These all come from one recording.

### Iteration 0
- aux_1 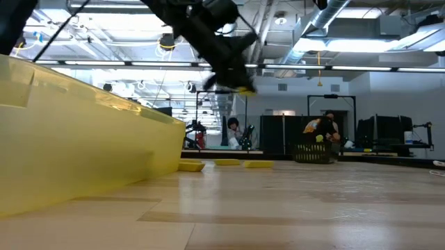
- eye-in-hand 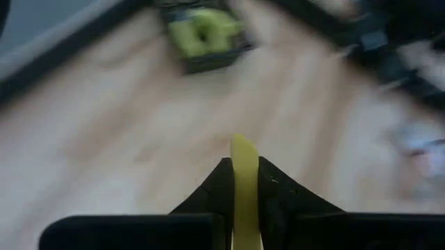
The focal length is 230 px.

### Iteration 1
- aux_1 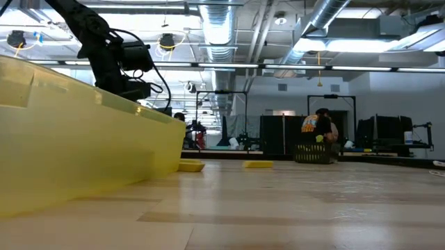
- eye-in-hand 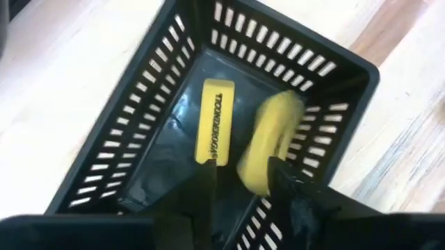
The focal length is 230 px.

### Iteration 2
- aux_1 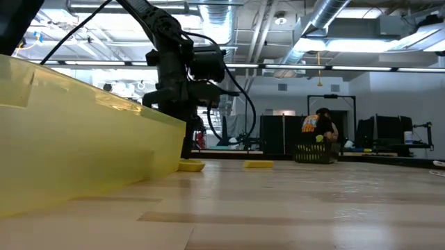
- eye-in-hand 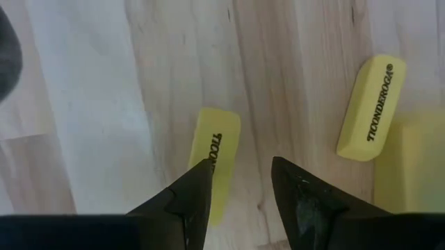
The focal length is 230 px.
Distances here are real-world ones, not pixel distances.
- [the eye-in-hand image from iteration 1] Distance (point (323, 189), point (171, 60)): 11.1 cm
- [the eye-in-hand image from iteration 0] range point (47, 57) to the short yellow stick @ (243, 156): 27.8 cm
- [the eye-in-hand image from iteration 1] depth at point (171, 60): 13.9 cm
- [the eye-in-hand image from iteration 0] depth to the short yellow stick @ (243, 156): 9.9 cm
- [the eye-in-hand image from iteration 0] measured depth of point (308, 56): 39.6 cm
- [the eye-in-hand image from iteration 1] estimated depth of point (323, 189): 7.3 cm
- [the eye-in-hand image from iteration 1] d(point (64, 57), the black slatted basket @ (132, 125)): 8.6 cm
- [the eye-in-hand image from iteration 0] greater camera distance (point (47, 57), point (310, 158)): point (310, 158)
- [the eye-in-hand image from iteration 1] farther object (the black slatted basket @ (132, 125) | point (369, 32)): point (369, 32)
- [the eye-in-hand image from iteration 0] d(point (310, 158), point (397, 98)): 24.9 cm
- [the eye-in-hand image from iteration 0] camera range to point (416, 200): 33.1 cm
